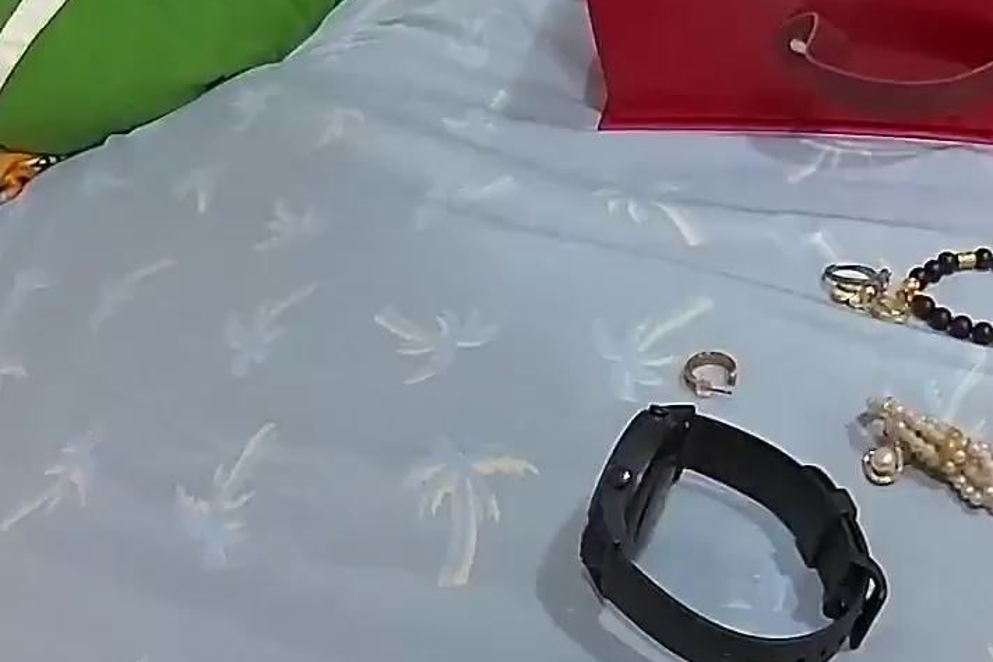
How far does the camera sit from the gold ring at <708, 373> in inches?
11.2 inches.
